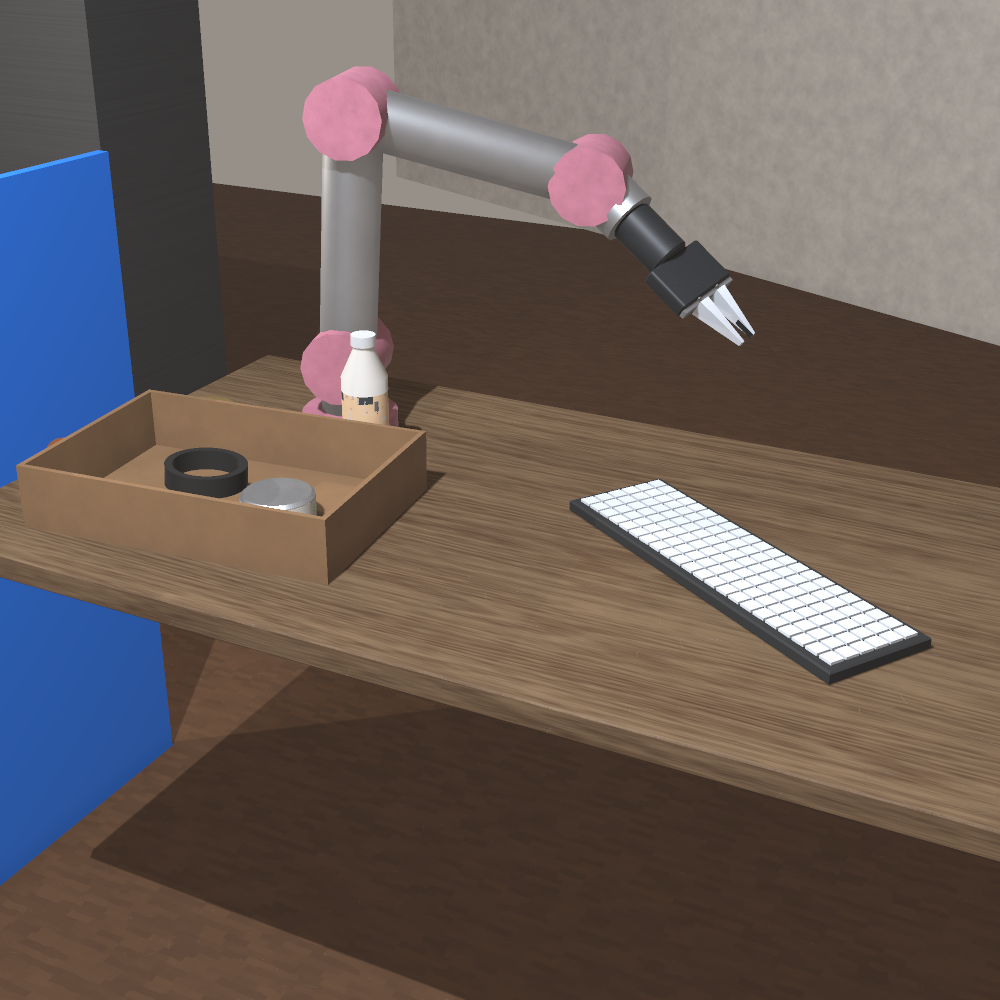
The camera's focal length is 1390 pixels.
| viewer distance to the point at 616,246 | 19.4 ft |
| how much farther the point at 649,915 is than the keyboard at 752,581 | 2.4 ft |
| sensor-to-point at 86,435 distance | 5.4 ft |
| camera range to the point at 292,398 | 6.4 ft |
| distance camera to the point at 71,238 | 6.8 ft |
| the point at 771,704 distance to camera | 4.1 ft |
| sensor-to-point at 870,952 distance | 6.9 ft |
